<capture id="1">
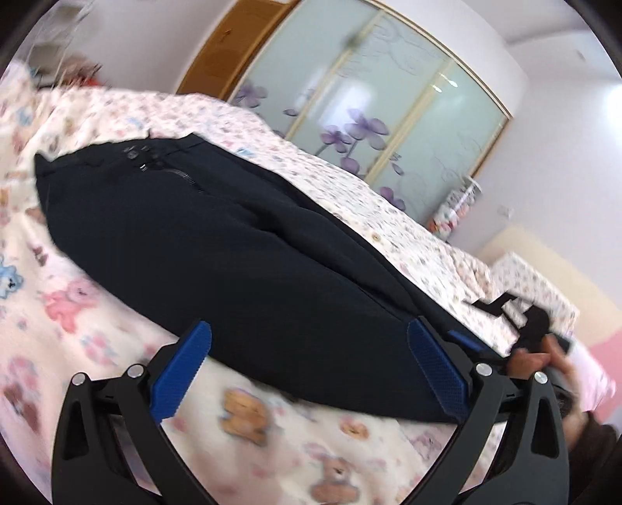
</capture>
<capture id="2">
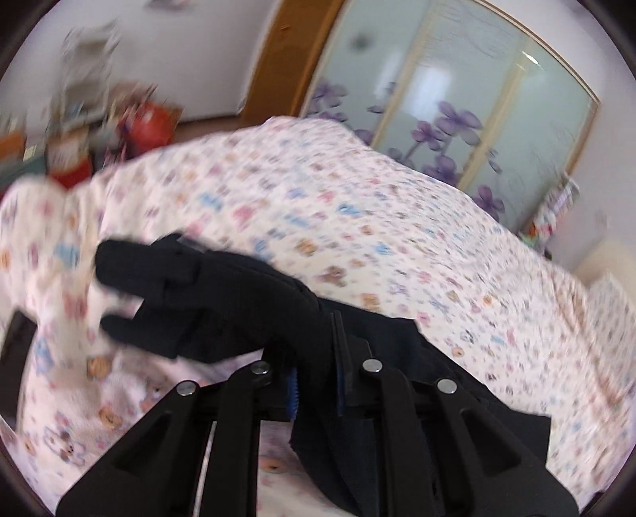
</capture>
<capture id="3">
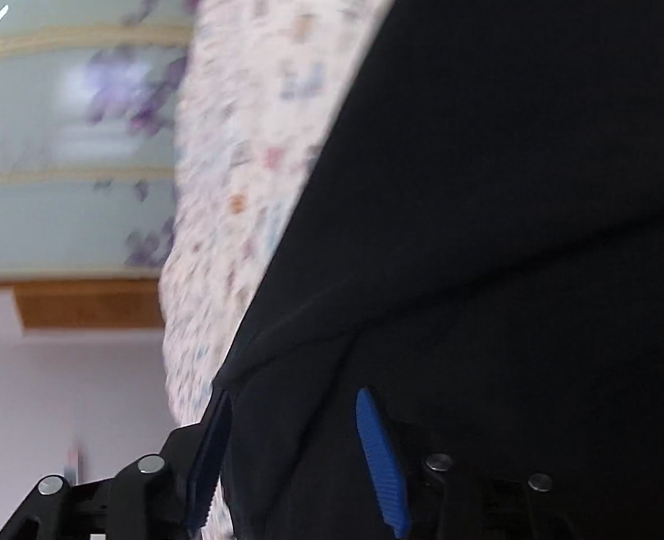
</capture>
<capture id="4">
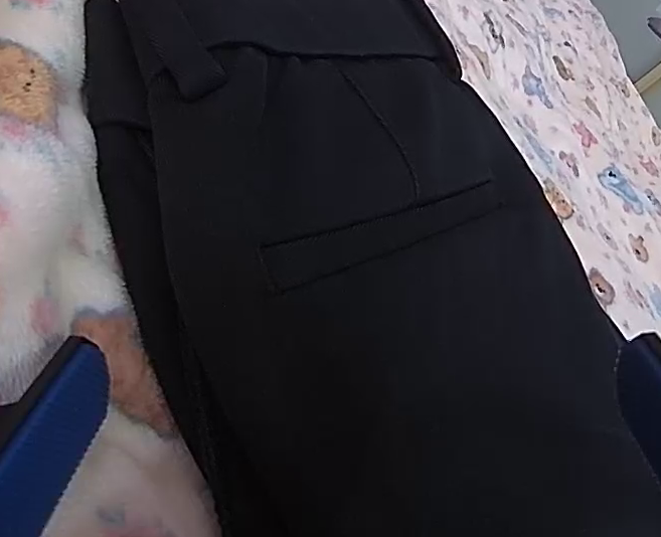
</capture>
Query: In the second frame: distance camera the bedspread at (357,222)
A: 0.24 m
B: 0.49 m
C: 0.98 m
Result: B: 0.49 m
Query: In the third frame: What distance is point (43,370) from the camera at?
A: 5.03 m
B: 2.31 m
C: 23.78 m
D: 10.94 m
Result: B: 2.31 m
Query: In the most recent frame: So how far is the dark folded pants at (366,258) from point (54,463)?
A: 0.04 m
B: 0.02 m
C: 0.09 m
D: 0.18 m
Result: C: 0.09 m
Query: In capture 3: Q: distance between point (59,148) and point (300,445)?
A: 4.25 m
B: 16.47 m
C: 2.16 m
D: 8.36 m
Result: C: 2.16 m
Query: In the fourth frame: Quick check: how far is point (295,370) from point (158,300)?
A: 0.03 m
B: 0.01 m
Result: A: 0.03 m
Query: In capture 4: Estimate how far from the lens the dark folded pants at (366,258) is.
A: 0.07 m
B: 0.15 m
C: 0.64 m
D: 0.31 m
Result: B: 0.15 m
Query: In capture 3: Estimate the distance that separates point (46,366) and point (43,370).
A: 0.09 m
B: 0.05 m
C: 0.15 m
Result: B: 0.05 m
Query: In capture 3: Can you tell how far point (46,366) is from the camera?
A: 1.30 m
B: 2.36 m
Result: B: 2.36 m
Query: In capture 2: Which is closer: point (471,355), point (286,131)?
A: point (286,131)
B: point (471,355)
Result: B: point (471,355)
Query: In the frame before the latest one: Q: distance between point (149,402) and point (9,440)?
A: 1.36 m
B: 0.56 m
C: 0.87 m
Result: A: 1.36 m
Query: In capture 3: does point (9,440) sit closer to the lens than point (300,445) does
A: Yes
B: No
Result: B: No
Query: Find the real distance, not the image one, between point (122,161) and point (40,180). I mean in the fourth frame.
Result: 0.04 m.
